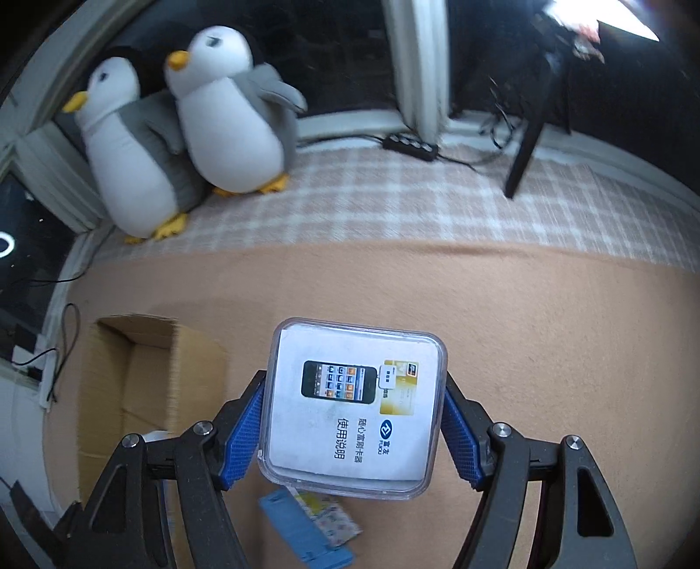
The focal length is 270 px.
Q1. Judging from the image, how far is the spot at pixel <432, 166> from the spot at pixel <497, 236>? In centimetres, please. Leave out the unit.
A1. 10.9

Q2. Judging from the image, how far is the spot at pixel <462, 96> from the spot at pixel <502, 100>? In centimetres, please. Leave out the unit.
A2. 7.3

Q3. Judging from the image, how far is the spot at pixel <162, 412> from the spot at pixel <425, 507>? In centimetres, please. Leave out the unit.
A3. 23.8

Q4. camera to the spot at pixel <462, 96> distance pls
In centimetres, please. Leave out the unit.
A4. 23.0

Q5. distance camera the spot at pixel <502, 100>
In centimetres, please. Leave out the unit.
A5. 17.7

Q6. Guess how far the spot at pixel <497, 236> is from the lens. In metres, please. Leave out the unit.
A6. 0.210

